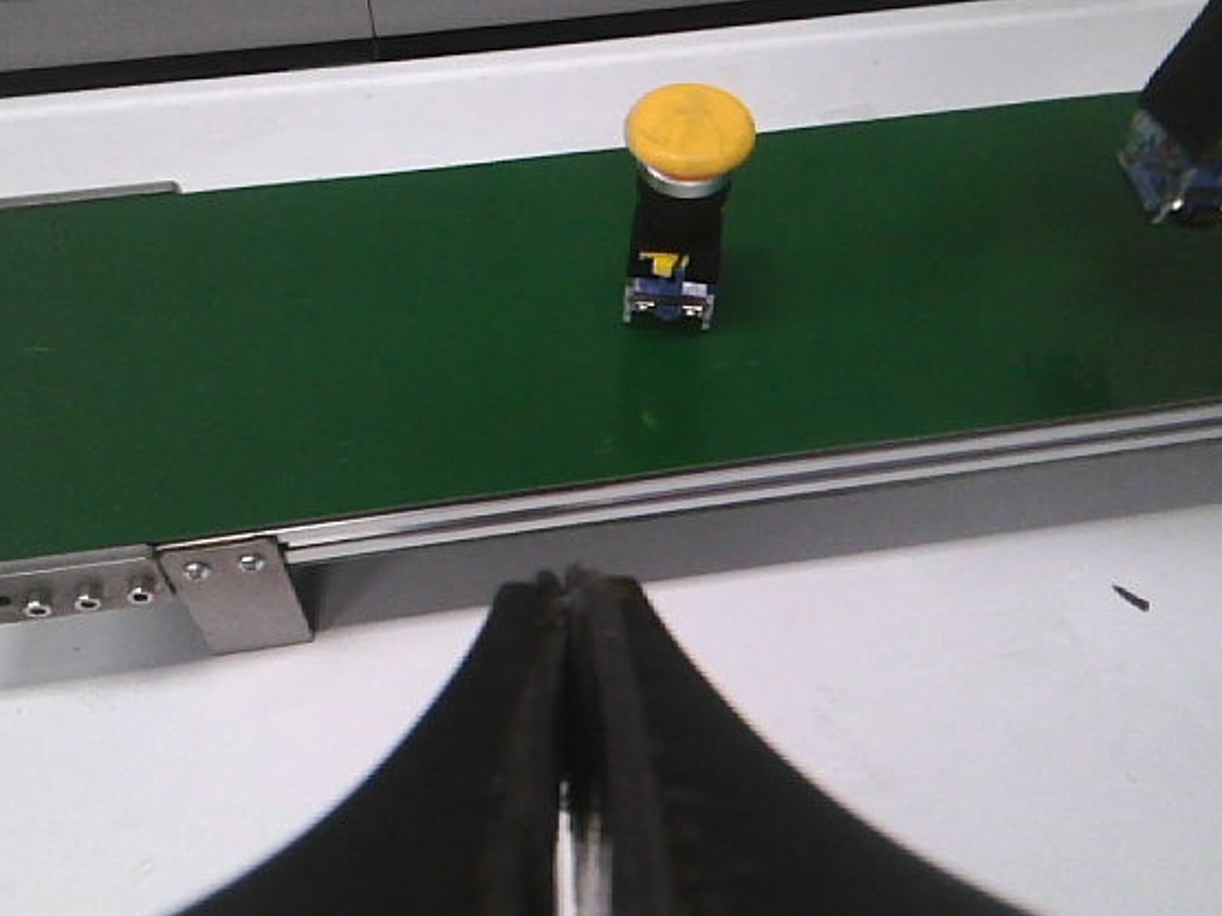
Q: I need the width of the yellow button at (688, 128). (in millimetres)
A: Roughly 36 millimetres
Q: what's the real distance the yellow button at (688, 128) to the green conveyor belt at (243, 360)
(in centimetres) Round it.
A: Roughly 16 centimetres
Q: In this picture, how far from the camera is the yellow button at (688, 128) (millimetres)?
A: Roughly 310 millimetres
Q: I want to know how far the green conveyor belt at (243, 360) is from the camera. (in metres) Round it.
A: Roughly 0.36 metres
